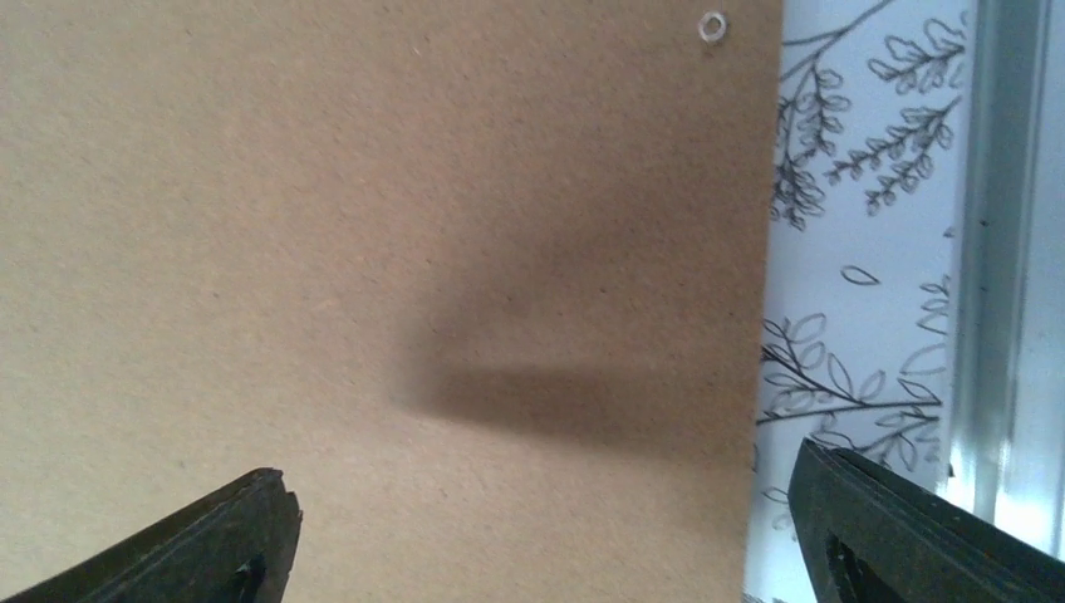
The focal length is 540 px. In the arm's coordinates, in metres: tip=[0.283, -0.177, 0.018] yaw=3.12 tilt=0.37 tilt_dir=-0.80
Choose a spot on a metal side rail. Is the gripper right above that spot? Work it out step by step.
Metal side rail: pixel (1005, 251)
Going straight down, the gripper lands at: (565, 462)
Error right in the picture ≈ 0.069 m
Error up in the picture ≈ 0.043 m
Picture right, in the arm's axes = (cos(yaw), sin(yaw)) = (cos(3.12), sin(3.12)) = (-1.000, 0.022)
Picture up, in the arm's axes = (-sin(yaw), cos(yaw)) = (-0.022, -1.000)
Move = error right × picture right + error up × picture up = 0.069 × (-1.000, 0.022) + 0.043 × (-0.022, -1.000) = (-0.070, -0.041) m
Target = tip + move = (0.283, -0.177) + (-0.070, -0.041) = (0.213, -0.218) m
Length of the move = √((-0.070)² + (-0.041)²) = 0.081 m
Lined up (within 0.02 m)? 0.081 ≥ 0.02, so no
